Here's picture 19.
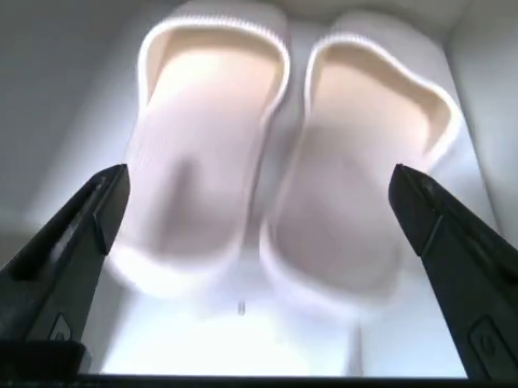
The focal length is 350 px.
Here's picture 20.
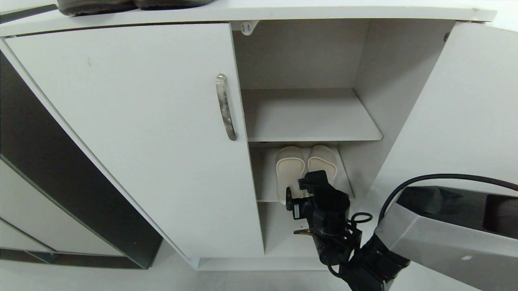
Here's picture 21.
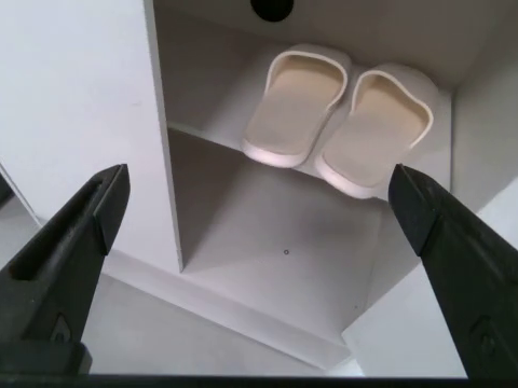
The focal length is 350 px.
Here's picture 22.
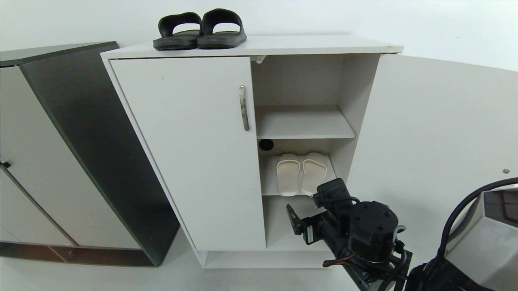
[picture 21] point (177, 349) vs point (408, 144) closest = point (408, 144)
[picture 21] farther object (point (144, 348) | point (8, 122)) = point (144, 348)
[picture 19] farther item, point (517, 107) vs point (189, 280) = point (517, 107)
